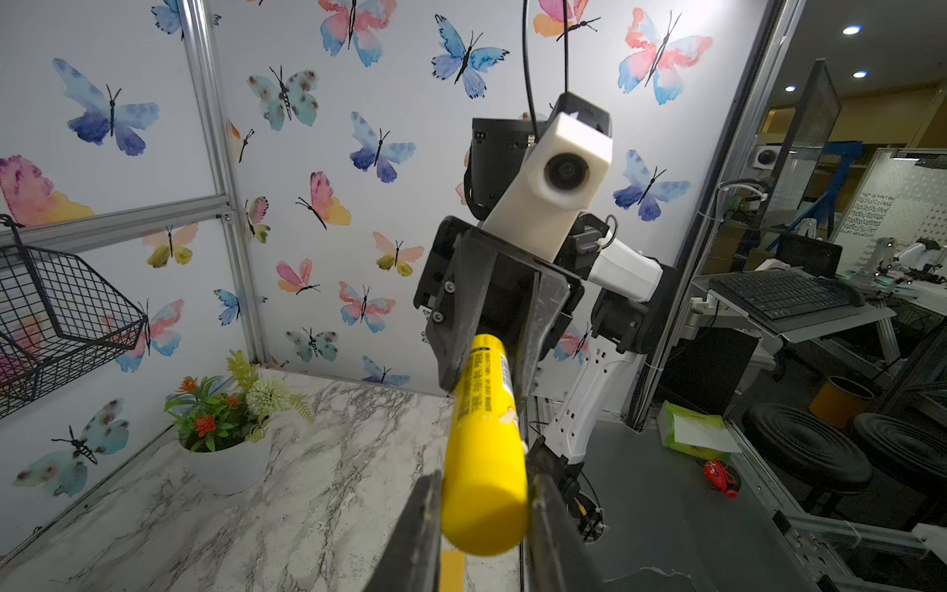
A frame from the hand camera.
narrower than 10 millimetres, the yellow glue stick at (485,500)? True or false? False
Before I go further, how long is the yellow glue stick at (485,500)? It comes to about 8.1 centimetres.
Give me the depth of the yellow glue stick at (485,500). Somewhere near 8.3 centimetres.
